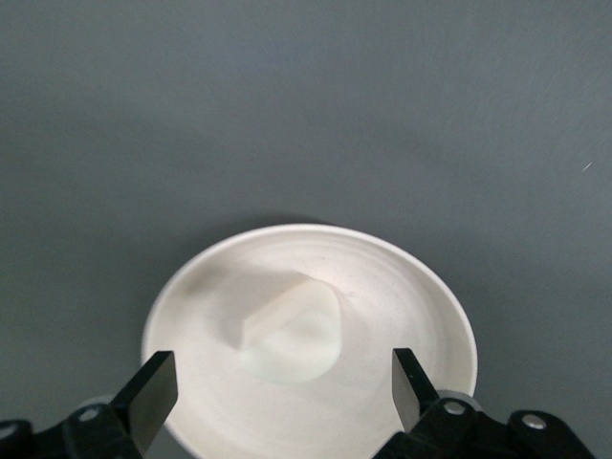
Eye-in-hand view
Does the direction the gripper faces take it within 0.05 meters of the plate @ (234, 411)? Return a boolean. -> false
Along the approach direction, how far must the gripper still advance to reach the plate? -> Looking down the gripper's axis, the fingertips are behind the plate by 0.085 meters.
